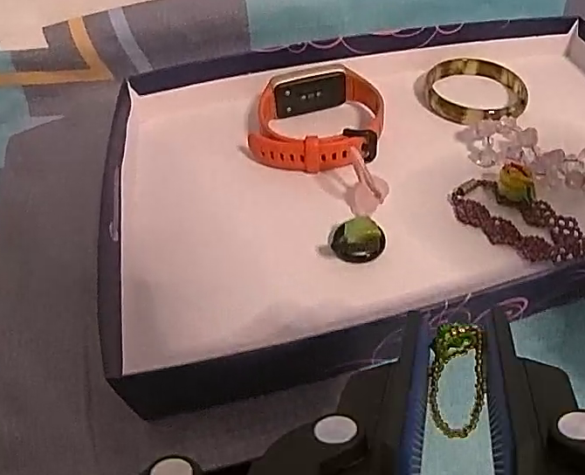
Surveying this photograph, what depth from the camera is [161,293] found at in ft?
0.724

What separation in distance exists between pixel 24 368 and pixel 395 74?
0.843 feet

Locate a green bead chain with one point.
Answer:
[457,381]

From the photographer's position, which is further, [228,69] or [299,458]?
[228,69]

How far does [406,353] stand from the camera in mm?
103

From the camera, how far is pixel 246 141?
0.281 metres

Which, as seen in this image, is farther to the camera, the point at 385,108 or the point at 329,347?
the point at 385,108

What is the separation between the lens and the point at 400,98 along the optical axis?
0.970 ft

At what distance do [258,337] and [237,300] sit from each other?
0.064ft

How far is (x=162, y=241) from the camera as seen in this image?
0.786ft

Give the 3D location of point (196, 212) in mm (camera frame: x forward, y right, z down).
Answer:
(250, -45, -11)

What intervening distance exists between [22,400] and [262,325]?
0.351ft

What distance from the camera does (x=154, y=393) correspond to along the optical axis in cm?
17.1

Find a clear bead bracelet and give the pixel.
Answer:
[526, 154]

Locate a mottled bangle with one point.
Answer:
(474, 90)

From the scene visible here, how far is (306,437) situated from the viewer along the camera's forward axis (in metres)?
0.082

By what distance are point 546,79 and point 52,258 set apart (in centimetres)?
30.3

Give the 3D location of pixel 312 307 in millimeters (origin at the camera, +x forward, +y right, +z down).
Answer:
(209, 7, 27)

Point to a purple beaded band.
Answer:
[518,219]

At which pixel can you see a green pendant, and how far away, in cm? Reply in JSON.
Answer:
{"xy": [358, 241], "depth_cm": 21.7}

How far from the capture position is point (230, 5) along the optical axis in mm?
329

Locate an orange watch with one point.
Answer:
(317, 123)

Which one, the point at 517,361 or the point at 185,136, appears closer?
the point at 517,361
